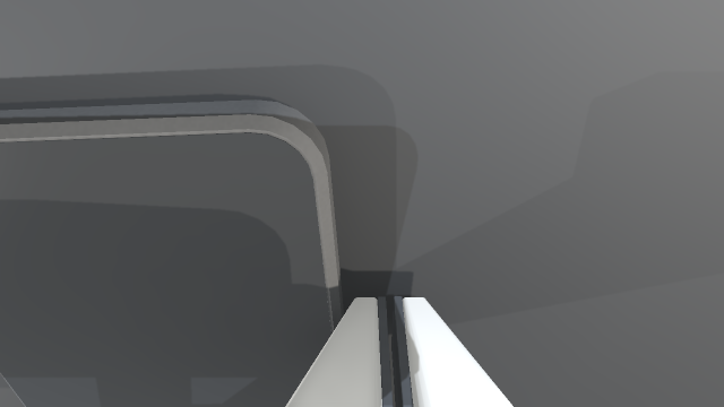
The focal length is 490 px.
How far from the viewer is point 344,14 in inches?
2.62

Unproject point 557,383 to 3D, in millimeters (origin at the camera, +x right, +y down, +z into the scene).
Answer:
(45, 42, 114)

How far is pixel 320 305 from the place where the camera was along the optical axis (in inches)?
3.44

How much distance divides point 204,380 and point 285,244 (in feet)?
0.134

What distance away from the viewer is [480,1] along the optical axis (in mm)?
66

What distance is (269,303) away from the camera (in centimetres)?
8.7

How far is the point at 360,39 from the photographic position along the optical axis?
6.9 centimetres

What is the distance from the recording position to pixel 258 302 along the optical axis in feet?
0.285

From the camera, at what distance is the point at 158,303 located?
0.087m

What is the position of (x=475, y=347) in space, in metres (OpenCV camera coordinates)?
(0.025, 0.031, 0.107)

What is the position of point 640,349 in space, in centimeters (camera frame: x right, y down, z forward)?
(6.1, 3.2, 10.7)

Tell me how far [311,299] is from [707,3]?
7.3 centimetres

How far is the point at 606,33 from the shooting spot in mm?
68

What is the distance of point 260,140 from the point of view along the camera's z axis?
0.068 metres
